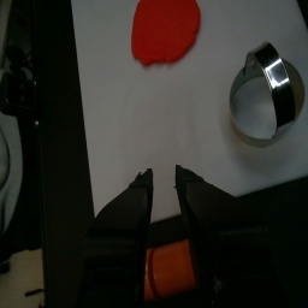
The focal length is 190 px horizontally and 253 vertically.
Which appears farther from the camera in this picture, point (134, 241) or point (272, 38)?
point (272, 38)

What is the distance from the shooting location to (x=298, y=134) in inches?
6.52

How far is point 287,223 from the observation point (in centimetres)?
16.1

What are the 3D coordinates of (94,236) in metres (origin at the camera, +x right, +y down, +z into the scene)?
(-0.023, 0.024, 0.072)

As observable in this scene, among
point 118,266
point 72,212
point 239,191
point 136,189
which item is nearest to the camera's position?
point 118,266

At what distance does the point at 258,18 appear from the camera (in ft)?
0.628

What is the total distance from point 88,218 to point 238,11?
252 millimetres

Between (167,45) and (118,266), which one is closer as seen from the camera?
(118,266)

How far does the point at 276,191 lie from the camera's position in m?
0.167

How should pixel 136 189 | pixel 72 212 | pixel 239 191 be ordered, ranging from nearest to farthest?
1. pixel 136 189
2. pixel 239 191
3. pixel 72 212

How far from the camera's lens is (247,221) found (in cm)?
7.4

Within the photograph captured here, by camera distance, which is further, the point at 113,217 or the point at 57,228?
the point at 57,228

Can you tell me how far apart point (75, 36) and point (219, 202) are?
0.981 ft

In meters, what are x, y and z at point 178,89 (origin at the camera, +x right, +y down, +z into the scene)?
(0.028, -0.055, 0.216)

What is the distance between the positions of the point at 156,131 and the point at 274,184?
124mm

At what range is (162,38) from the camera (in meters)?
0.222

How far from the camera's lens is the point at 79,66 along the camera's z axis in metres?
0.281

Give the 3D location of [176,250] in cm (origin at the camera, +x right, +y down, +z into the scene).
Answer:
(2.0, 6.5, 16.9)

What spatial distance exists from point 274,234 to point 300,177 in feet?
0.140

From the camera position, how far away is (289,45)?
0.580 feet

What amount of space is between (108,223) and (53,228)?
0.755 feet

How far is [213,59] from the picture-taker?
0.667 ft

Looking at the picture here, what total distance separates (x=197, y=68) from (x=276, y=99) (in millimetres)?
113
